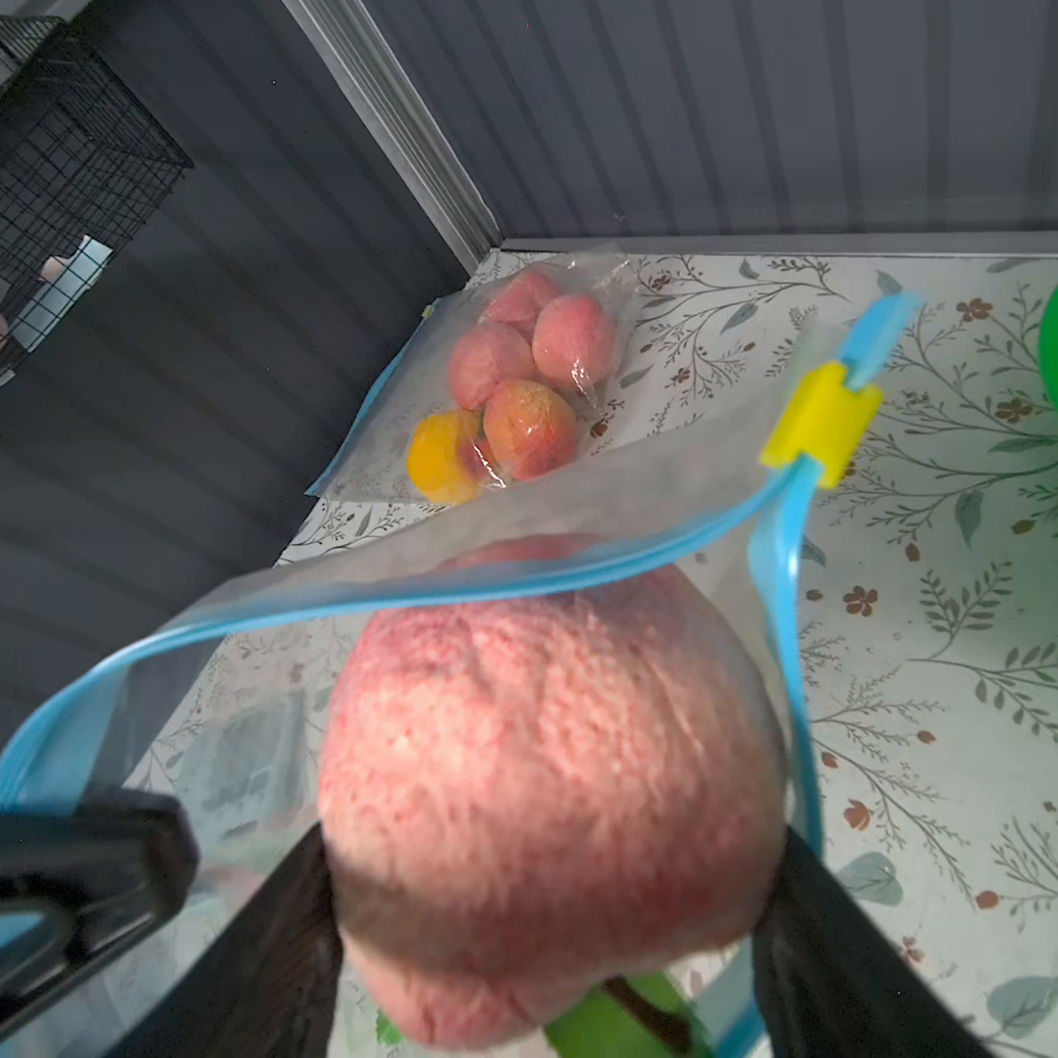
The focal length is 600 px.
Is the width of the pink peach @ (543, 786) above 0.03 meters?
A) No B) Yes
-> B) Yes
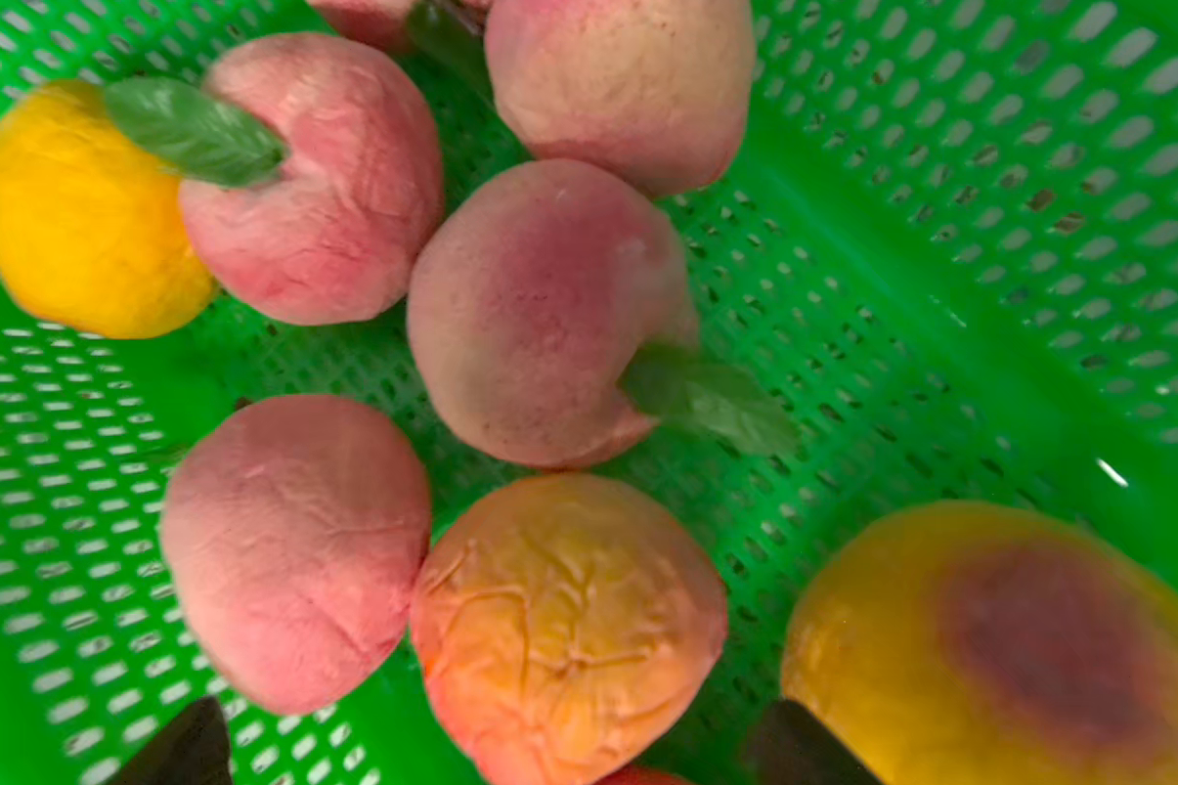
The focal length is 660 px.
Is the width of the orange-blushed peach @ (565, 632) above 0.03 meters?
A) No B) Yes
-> B) Yes
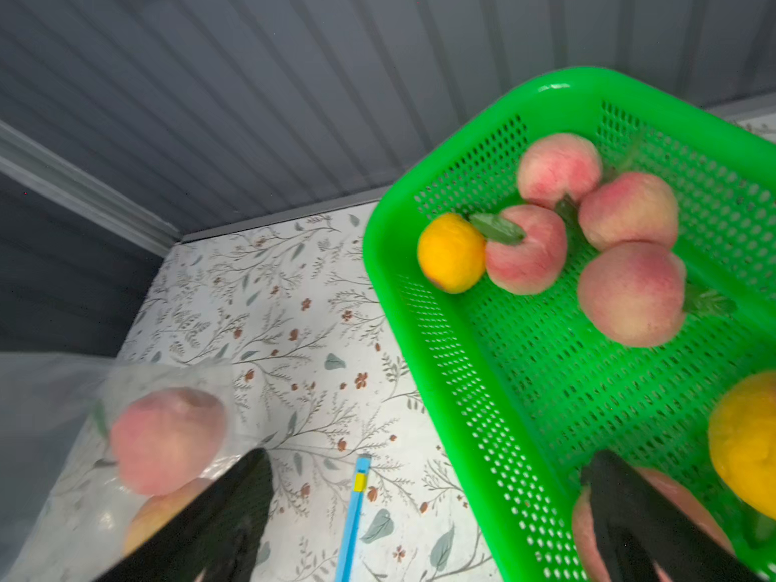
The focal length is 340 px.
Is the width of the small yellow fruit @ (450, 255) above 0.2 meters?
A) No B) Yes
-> A) No
